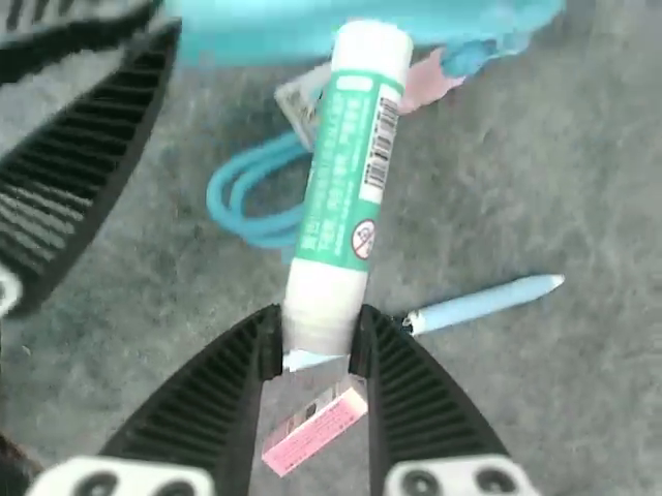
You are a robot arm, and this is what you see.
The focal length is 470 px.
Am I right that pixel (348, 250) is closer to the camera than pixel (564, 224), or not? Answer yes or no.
yes
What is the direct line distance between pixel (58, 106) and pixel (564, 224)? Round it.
From pixel (58, 106) to pixel (564, 224) it is 23 centimeters.
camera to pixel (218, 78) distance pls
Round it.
From where the picture was taken, pixel (218, 78) is about 20 centimeters away.
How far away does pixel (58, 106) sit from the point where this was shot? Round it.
The range from the camera to pixel (58, 106) is 20 centimeters.
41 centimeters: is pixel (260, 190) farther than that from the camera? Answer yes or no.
no
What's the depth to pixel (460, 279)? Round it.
Pixel (460, 279) appears at a camera distance of 23 centimeters.
